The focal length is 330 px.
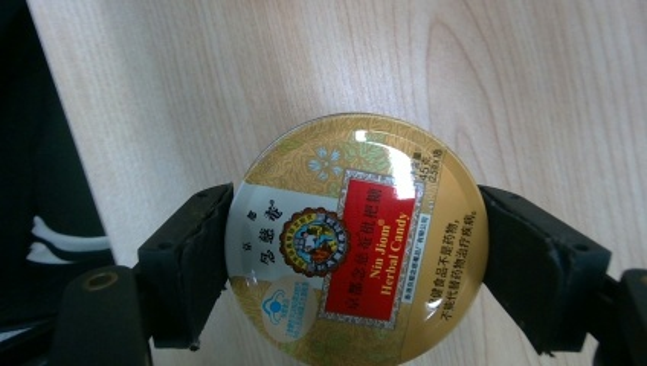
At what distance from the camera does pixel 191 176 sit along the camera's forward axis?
0.386 ft

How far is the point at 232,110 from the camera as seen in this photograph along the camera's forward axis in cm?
11.6

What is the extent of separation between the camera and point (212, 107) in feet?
0.379

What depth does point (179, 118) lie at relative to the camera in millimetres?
115

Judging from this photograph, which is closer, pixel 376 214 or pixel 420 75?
pixel 376 214

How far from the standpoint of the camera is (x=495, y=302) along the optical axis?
0.126 m

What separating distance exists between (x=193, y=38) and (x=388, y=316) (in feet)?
0.352

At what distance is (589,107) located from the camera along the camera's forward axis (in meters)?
0.120

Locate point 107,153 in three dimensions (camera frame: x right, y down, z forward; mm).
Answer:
(-75, -10, 116)

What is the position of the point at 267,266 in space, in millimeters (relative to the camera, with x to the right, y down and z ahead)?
(-14, 21, 83)

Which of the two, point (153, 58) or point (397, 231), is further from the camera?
point (153, 58)

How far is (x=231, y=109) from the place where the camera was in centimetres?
11.6

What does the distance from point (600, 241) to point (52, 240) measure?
28.7cm

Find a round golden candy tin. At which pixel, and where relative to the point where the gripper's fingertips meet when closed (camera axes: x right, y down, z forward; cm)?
[359,244], offset (0.0, 0.9, -3.1)

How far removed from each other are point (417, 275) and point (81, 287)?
0.236 ft

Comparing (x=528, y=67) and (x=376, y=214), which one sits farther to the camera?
(x=528, y=67)

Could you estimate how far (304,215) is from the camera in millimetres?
81
